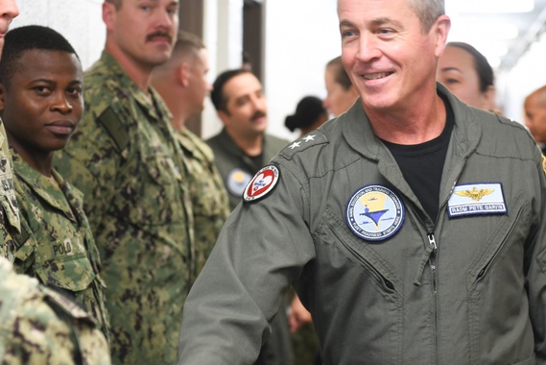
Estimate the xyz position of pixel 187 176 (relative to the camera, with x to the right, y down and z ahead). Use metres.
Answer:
(-0.30, -0.02, 3.38)

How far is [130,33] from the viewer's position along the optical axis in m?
3.23

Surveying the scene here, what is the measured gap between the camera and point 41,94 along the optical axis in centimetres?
247

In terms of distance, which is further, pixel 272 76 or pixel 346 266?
pixel 272 76

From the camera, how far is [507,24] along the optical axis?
13.6 metres

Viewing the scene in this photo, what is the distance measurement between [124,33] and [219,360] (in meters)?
1.83

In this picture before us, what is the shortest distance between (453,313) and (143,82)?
1790 mm

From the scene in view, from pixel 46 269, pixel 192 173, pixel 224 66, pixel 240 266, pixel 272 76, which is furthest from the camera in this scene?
pixel 272 76

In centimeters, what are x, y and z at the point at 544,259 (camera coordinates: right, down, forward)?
(54, 15, 192)

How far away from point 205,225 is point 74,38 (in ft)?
2.72

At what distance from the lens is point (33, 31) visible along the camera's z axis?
2541 mm

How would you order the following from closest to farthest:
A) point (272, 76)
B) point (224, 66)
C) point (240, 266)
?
point (240, 266)
point (224, 66)
point (272, 76)

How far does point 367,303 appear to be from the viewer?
1838mm

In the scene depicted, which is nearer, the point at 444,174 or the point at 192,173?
the point at 444,174

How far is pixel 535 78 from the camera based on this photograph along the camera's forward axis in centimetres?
1485

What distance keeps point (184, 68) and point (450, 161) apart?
7.61 feet

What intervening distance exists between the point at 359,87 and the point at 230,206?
218 centimetres

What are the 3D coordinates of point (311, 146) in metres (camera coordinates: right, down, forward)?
(0.08, -0.07, 1.95)

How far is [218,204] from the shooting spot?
357 cm

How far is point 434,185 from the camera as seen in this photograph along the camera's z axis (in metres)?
1.92

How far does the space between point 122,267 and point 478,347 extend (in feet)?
4.54

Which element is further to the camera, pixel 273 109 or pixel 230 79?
pixel 273 109

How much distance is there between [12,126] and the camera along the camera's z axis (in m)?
2.44
